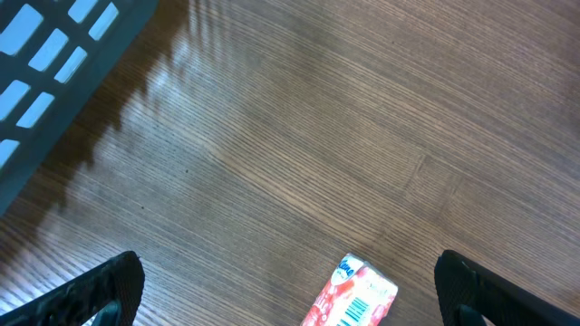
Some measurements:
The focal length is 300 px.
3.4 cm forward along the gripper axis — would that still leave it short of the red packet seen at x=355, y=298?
Yes
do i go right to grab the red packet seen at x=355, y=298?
Yes
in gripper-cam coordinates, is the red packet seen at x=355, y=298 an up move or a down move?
Down
